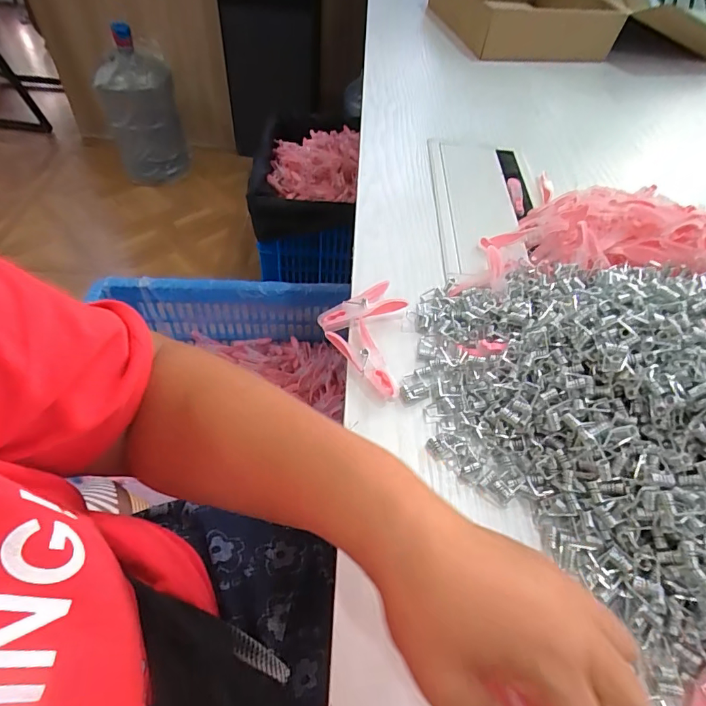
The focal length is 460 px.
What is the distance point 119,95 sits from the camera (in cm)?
168.2

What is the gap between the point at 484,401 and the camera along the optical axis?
13.95 inches

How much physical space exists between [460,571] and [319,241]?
3.420ft

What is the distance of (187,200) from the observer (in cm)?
170.4

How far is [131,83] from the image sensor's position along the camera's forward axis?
1.649m

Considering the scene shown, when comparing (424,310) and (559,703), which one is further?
(424,310)

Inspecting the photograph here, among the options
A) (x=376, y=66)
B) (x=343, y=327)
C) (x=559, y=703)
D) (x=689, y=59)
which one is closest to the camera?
(x=559, y=703)

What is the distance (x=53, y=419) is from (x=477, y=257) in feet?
1.296

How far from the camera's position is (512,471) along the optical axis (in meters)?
0.331

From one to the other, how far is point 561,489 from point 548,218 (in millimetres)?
311

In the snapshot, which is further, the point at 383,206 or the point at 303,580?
the point at 383,206

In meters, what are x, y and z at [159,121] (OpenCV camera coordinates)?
(-0.691, -0.827, 1.643)

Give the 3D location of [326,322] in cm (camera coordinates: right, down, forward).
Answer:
(-2.3, -2.7, 40.9)

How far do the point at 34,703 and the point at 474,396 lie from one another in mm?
301

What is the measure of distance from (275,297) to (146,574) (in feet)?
2.069

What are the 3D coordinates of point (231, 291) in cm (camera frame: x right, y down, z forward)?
(-24.1, -12.1, 90.9)

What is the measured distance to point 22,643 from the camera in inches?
7.04

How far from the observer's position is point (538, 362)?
0.354 meters

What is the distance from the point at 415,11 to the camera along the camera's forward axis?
34.21 inches

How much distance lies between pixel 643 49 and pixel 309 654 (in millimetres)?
1050

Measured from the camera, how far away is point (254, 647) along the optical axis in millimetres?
352

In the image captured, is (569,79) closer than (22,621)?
No

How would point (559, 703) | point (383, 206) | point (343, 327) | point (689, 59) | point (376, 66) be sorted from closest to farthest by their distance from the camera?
point (559, 703) → point (343, 327) → point (383, 206) → point (376, 66) → point (689, 59)
